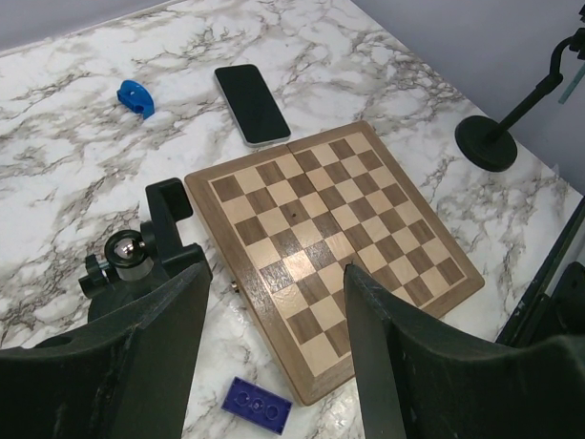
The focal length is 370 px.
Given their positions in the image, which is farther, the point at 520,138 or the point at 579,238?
the point at 520,138

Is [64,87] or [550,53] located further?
[550,53]

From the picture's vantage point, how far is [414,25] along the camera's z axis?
73.8 cm

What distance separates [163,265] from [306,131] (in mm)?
396

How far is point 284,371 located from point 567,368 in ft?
1.21

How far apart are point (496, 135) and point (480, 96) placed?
13.8 cm

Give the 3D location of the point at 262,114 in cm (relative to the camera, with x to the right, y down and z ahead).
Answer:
(-4.3, -15.1, 54.3)

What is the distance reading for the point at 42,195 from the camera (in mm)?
416

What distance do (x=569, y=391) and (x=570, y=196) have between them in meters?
0.76

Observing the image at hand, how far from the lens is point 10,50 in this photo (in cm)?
49.8

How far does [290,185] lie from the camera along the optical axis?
0.48 meters

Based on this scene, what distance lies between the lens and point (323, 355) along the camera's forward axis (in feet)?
1.26

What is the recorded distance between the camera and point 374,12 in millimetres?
778

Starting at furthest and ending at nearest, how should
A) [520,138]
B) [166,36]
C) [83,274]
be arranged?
1. [520,138]
2. [166,36]
3. [83,274]

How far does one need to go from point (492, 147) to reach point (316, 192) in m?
0.35

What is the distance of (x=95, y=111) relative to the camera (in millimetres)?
486

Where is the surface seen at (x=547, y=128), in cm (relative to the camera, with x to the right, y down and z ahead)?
(46.5, -16.6, 67.9)

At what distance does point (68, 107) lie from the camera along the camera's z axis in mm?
478

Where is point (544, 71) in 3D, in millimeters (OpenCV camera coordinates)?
(428, -252, 634)

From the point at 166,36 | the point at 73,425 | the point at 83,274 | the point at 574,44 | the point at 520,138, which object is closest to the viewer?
the point at 73,425

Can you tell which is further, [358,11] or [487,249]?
[358,11]

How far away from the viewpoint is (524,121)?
2.291ft

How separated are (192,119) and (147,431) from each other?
0.48 meters
